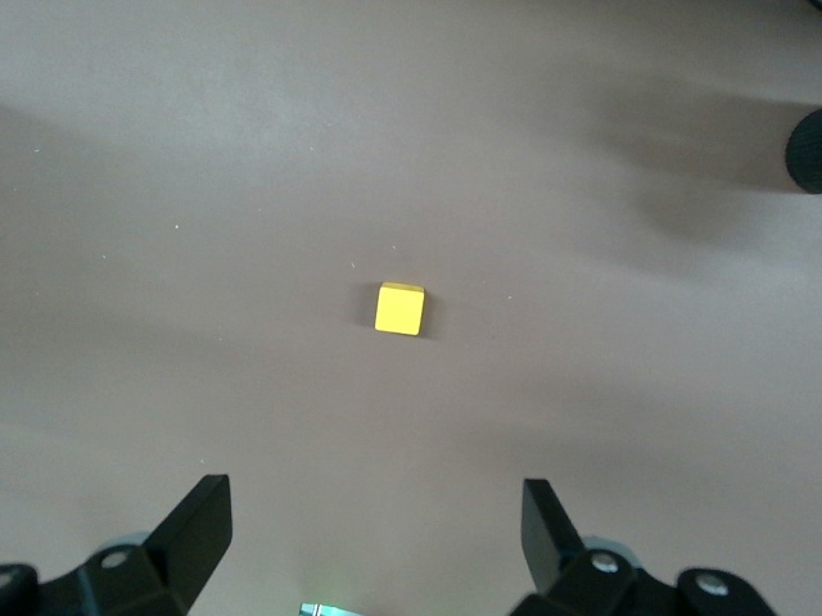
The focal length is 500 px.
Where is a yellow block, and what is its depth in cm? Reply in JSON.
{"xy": [401, 300], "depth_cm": 55.7}
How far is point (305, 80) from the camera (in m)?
0.561
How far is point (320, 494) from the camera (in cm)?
66.2
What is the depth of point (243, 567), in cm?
69.0
